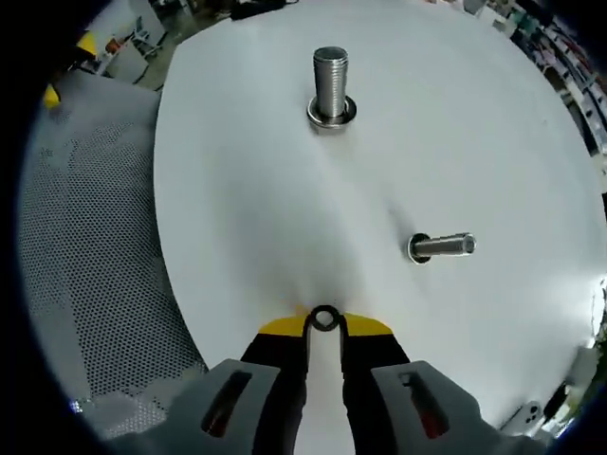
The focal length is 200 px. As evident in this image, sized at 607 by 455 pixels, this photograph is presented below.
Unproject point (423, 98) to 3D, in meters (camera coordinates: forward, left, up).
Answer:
(0.145, -0.102, 0.127)

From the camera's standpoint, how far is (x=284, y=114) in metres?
0.147

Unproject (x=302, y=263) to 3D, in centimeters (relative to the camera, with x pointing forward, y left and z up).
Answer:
(12.9, 1.0, -2.3)

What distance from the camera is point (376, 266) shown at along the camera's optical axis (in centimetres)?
12.7

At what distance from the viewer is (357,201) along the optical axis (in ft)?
0.437

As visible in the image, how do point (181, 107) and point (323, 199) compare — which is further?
point (181, 107)

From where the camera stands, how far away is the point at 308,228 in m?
0.132

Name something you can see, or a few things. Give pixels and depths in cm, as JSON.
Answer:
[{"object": "thick threaded stud", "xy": [330, 87], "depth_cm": 9.8}, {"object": "small metal washer", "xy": [324, 318], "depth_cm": 12.3}, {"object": "white table", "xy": [247, 199], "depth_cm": 13.7}, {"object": "thinner stud", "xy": [443, 246], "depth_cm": 8.3}]

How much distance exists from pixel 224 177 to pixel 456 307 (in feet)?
0.680

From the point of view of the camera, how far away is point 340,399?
114 mm

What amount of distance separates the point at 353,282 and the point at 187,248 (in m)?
0.129

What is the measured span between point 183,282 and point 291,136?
14.4cm

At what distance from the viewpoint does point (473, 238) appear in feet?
0.216

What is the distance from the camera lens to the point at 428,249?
9.9cm

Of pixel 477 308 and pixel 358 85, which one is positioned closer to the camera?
pixel 477 308

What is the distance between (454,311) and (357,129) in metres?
0.161

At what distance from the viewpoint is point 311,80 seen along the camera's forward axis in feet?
0.500
